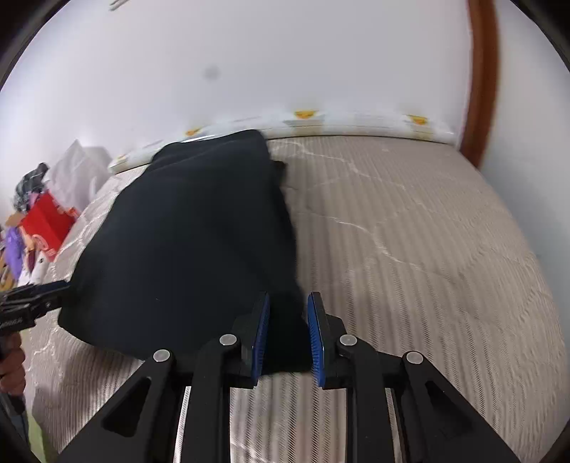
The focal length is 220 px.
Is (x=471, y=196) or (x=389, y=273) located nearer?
(x=389, y=273)

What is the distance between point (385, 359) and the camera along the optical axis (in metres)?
0.071

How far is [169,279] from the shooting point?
0.479 feet

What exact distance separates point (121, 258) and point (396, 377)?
0.221 metres

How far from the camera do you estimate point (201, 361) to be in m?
0.063

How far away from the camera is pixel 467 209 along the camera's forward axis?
0.230m

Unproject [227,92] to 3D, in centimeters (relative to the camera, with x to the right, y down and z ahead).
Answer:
(-12.6, -30.7, 36.4)

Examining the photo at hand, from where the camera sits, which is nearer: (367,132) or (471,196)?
(471,196)

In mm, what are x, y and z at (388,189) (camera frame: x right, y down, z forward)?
(132, -71, 266)

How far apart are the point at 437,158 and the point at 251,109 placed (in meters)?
0.378

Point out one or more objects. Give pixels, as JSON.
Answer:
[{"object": "red box", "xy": [46, 223]}]

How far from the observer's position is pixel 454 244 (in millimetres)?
195

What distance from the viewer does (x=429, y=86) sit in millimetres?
309

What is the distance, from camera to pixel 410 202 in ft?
0.806

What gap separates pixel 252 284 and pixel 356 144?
1.076 ft

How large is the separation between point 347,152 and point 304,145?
79 millimetres

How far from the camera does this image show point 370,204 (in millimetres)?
248

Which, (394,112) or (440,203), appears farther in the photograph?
(394,112)
